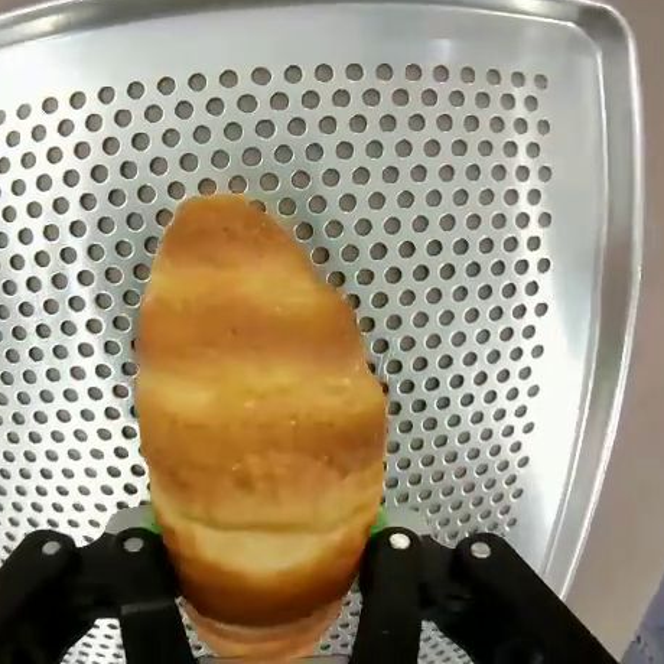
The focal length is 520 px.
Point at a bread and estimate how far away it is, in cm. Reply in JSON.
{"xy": [261, 403], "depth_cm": 9.1}
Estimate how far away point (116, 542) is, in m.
0.10
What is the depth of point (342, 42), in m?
0.12
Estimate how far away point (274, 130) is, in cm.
13.0
